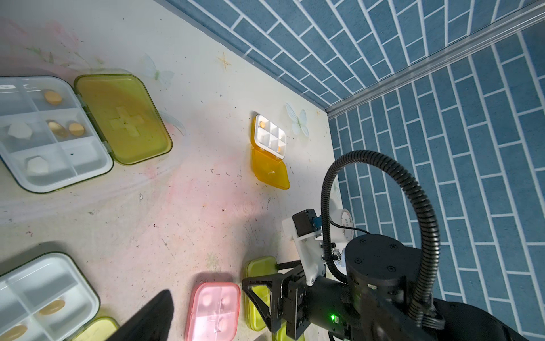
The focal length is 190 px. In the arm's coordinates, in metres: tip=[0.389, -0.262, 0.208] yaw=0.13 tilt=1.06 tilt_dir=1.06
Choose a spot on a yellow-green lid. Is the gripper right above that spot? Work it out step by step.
Yellow-green lid: at (123, 114)
Where the gripper would land: (143, 266)
Gap right in the image ≈ -0.051 m
Gap up in the image ≈ 0.164 m
Image right, in the arm's axes = (cos(yaw), sin(yaw)) = (cos(0.13), sin(0.13)) = (0.992, 0.130)
Image up, in the arm's axes = (-sin(yaw), cos(yaw)) = (-0.130, 0.992)
Move = gap right × image right + gap up × image up = -0.051 × (0.992, 0.130) + 0.164 × (-0.130, 0.992) = (-0.072, 0.156) m
Target = tip + move = (0.389, -0.262) + (-0.072, 0.156) = (0.317, -0.106) m
Length of the move = √((-0.072)² + 0.156²) = 0.172 m
Lined up (within 0.02 m)? 0.172 ≥ 0.02, so no
